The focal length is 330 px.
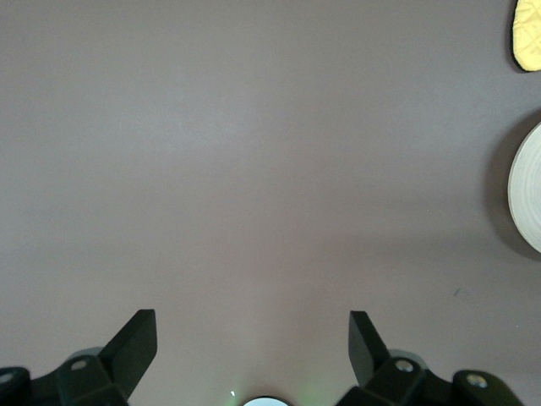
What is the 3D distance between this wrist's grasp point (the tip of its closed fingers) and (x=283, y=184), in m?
0.485

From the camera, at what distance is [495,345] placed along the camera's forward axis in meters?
0.658

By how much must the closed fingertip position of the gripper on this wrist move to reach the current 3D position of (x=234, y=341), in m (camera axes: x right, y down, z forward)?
(-0.072, 0.225, 0.532)

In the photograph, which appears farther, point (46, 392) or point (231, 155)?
point (231, 155)

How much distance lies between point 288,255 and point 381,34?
0.446 metres

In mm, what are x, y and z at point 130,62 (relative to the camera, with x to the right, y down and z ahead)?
(-273, -276, 622)

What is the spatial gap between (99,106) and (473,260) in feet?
2.603

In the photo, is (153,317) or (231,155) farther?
(231,155)

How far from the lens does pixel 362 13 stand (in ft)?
1.906

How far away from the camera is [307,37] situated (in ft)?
1.947

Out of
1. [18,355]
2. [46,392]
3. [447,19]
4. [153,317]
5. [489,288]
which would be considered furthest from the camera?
[18,355]

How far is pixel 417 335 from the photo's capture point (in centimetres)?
66.6

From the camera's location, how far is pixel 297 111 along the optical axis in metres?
0.614

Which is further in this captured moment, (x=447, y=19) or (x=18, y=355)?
(x=18, y=355)

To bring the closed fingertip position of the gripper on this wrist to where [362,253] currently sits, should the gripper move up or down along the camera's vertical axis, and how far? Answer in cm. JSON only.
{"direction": "down", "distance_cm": 3.0}

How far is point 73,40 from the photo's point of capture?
0.623 m

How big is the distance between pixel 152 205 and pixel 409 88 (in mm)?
542

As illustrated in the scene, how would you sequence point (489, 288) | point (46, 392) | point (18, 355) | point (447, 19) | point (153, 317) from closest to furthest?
point (46, 392) → point (153, 317) → point (447, 19) → point (489, 288) → point (18, 355)

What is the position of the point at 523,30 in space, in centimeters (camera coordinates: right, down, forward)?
(42.6, -29.9, 55.5)

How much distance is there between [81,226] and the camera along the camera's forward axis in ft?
2.235

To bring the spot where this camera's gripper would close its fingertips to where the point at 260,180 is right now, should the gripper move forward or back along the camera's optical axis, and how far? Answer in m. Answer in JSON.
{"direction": "forward", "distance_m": 0.474}

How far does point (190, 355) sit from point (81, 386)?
0.685 metres

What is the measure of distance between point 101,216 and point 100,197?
0.127ft

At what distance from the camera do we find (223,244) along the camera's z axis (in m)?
0.665

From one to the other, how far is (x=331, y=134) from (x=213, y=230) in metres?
0.299

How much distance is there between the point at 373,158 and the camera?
618mm

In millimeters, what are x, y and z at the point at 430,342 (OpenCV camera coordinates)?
(323, 279, 666)
